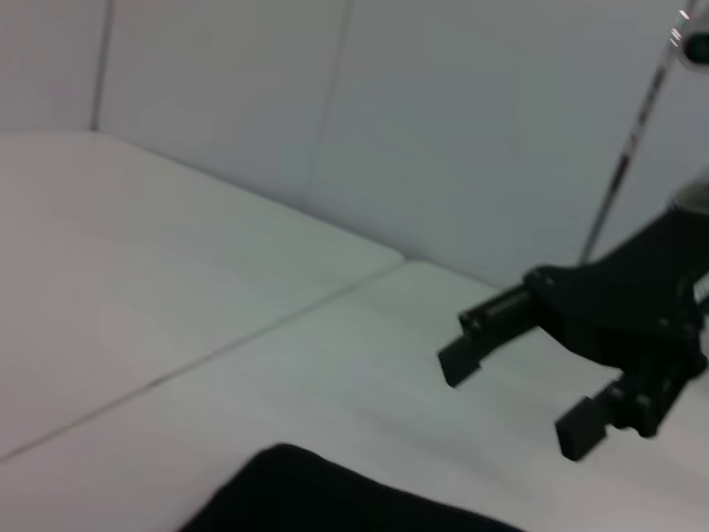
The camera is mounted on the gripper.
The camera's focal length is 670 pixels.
Give the 3D distance separating point column 563, row 165 and point column 38, row 504. Give it in millimetres. Tell me briefly. Roughly 643 millimetres.
Can you tell how far point column 234, row 366 is from the camera? Give it in millimetres. Answer in a sentence. It's roughly 514 millimetres from the lens.
Seen from the camera, which is farther off, point column 433, row 477 or point column 563, row 165? Tell me briefly. Point column 563, row 165.
